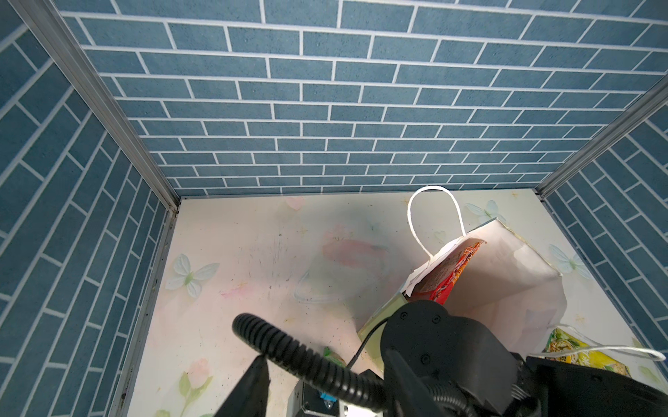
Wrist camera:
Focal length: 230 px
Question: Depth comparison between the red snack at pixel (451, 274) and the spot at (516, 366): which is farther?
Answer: red snack at pixel (451, 274)

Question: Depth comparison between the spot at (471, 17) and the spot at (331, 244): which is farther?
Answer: spot at (331, 244)

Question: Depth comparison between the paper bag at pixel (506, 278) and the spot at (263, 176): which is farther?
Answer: spot at (263, 176)

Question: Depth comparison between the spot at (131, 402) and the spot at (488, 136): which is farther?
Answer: spot at (488, 136)

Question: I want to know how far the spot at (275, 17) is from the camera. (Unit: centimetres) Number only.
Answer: 37.8

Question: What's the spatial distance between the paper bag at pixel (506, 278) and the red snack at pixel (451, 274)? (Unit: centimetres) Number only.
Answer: 10.5

